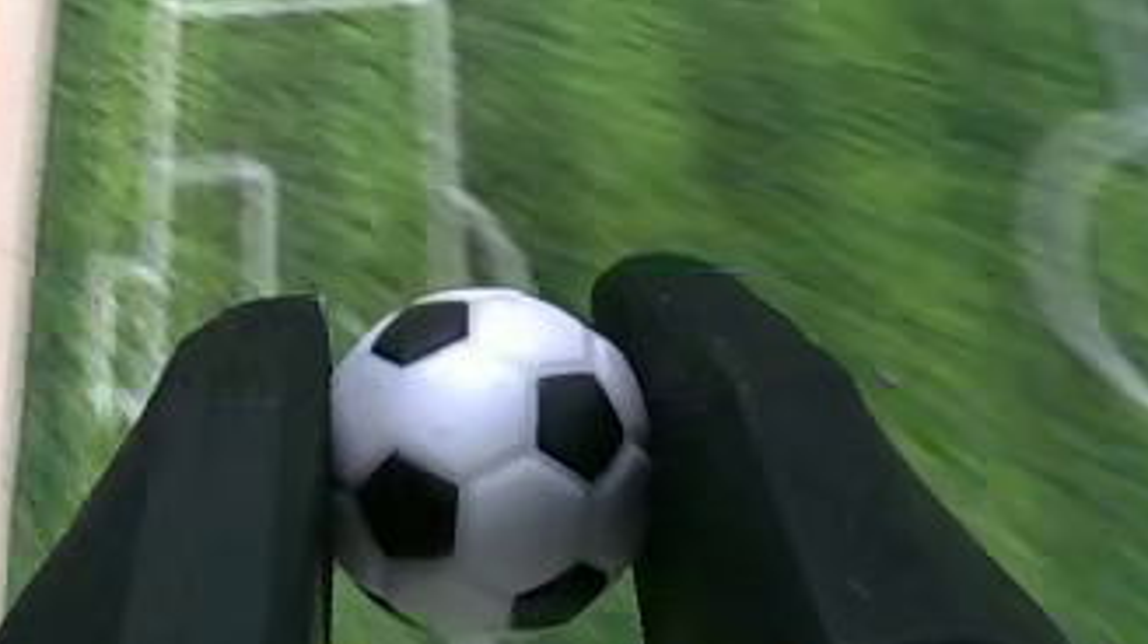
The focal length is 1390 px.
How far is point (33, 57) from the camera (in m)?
0.15
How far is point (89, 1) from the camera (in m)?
0.15
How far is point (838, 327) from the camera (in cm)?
13.3
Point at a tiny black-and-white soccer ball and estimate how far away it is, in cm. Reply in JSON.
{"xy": [491, 453], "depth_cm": 7.9}
